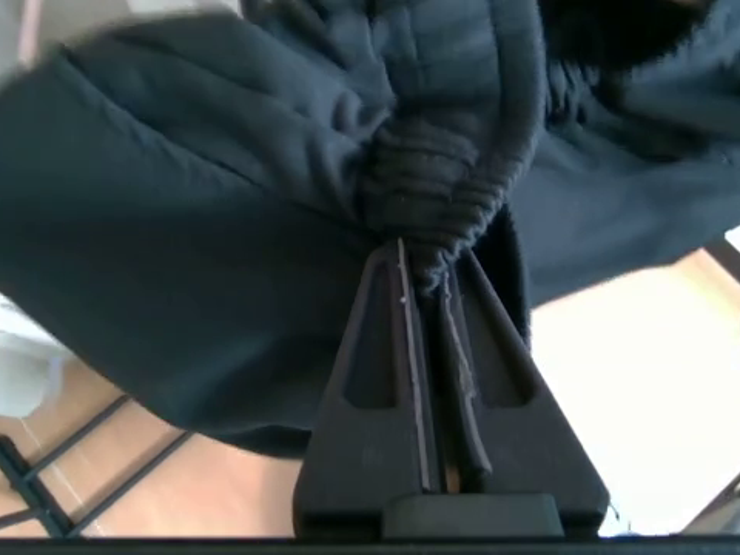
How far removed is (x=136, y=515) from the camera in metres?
1.193

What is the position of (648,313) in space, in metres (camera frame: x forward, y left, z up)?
(1.405, -0.793, -0.104)

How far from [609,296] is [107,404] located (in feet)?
4.510

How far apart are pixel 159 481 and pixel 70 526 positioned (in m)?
0.212

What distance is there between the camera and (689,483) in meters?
1.250

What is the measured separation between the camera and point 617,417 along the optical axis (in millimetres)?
1303

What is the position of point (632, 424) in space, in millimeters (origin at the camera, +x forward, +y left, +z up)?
(1297, -693, -389)

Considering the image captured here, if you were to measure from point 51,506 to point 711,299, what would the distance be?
1820 millimetres

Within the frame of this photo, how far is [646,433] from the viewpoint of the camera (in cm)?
129.0

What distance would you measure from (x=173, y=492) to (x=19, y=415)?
15.98 inches

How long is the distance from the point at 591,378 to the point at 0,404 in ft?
4.713

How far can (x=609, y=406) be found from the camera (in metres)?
1.311

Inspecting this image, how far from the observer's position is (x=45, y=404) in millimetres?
1259

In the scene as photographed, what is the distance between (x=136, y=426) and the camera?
49.49 inches

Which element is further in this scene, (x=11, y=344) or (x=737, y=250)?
(x=737, y=250)

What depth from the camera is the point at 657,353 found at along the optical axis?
136.7cm

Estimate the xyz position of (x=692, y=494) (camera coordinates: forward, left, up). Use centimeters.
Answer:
(124.2, -82.1, -55.1)

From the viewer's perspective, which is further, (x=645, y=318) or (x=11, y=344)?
(x=645, y=318)

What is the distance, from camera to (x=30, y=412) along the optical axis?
121.9cm

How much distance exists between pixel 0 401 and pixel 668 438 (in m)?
1.618
